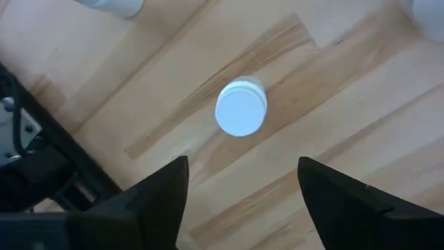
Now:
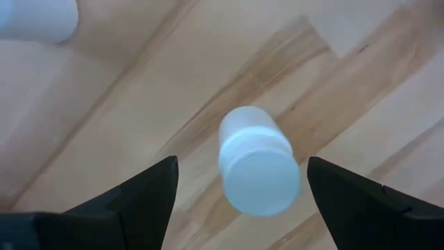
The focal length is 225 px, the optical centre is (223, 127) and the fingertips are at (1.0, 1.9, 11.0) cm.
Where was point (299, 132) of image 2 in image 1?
[284, 102]
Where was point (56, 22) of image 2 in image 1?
[129, 2]
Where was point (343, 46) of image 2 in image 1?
[323, 39]
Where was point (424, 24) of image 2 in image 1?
[389, 28]
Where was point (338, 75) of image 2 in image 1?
[317, 61]
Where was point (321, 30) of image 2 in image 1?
[308, 25]
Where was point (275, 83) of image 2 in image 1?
[270, 62]
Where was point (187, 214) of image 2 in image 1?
[195, 154]
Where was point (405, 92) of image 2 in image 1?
[371, 81]
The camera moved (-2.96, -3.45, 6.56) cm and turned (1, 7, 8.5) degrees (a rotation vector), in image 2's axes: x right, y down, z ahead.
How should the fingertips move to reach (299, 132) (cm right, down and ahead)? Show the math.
Match in image 1: (284, 102)
Lens distortion: small
Corrected for the turn = (284, 102) rotated by (-1, -7, -8.5) degrees = (251, 100)
Shift in x = 251 - 299 = -48 px
Pixels from centre = 251 - 223 = 28 px
Depth = (focal length * move right - pixels from centre * move ahead) / shift = (225 * (-2.96) - 28 * 6.56) / (-48) = (-666 - 183.68) / (-48) = -849.68 / (-48) = 17.7 cm
Right of the camera = (x - centre x) * depth / focal length = (299 - 223) * 17.7 / 225 = 6.0 cm
Down from the camera = (y - centre y) * depth / focal length = (132 - 127) * 17.7 / 225 = 0.4 cm
From the fingertips = (right, down, depth) - fingertips = (6.0, 0.4, 17.7) - (1.0, 1.9, 11.0) = (5.0, -1.5, 6.7) cm
Between the fingers? no
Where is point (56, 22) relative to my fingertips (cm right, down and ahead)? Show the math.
Match in image 1: (129, 2)
Lens distortion: small
Corrected for the turn = (129, 2) rotated by (-1, -7, -8.5) degrees = (77, 17)
Shift in x = 77 - 56 = 21 px
Pixels from centre = 77 - 223 = -146 px
Depth = (focal length * move right - pixels from centre * move ahead) / shift = (225 * (-2.96) - (-146) * 6.56) / 21 = (-666 - (-957.76)) / 21 = 291.76 / 21 = 13.9 cm
Right of the camera ≈ -10.5 cm
Down from the camera ≈ -6.6 cm
From the fingertips = (right, down, depth) - fingertips = (-10.5, -6.6, 13.9) - (1.0, 1.9, 11.0) = (-11.5, -8.5, 2.9) cm
Between the fingers? no
